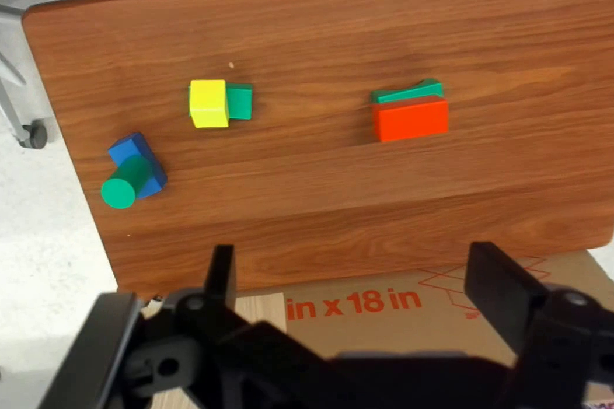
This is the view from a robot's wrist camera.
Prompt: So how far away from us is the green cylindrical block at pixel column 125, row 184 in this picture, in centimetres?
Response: Approx. 36.6 centimetres

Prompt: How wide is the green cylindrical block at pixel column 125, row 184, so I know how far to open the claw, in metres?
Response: Approx. 0.028 metres

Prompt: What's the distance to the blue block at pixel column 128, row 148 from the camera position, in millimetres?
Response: Approx. 416 millimetres

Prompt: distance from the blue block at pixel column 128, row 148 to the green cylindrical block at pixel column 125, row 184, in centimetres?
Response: Approx. 6.5 centimetres

